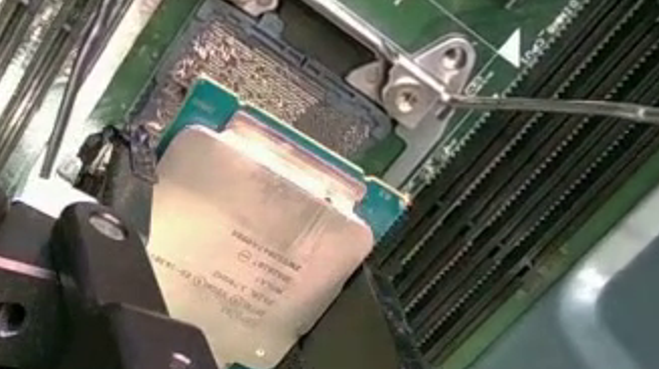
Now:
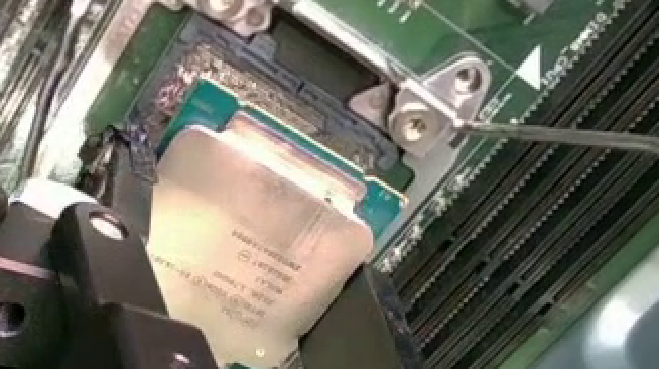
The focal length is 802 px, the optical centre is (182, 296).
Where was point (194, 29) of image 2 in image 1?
[209, 8]
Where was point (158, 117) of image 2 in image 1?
[174, 88]
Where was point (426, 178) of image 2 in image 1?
[416, 147]
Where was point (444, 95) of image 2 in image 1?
[433, 72]
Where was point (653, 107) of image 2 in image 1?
[621, 86]
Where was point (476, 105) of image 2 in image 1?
[462, 82]
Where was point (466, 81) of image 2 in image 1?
[453, 60]
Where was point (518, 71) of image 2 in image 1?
[500, 51]
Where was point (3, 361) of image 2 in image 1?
on the gripper
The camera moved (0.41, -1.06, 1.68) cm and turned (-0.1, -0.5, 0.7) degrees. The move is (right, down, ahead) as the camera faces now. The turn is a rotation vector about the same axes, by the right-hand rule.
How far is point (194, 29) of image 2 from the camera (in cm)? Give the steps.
Same point in image 1: (209, 8)
Lens distortion: small
Corrected for the turn = (209, 8) rotated by (0.1, 0.5, -0.7) degrees = (212, 6)
Parallax in y = 6 - 29 = -23 px
Pixels from centre = 6 - 296 = -290 px
Depth = (focal length × move down - pixels from centre × move ahead) / parallax = (802 × (-1.06) - (-290) × 1.68) / (-23) = (-850.12 - (-487.2)) / (-23) = -362.92 / (-23) = 15.8 cm
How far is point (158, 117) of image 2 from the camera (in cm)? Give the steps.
Same point in image 1: (174, 88)
Lens distortion: small
Corrected for the turn = (174, 88) rotated by (0.1, 0.5, -0.7) degrees = (178, 87)
Parallax in y = 87 - 117 = -30 px
Pixels from centre = 87 - 296 = -209 px
Depth = (focal length × move down - pixels from centre × move ahead) / parallax = (802 × (-1.06) - (-209) × 1.68) / (-30) = (-850.12 - (-351.12)) / (-30) = -499 / (-30) = 16.6 cm
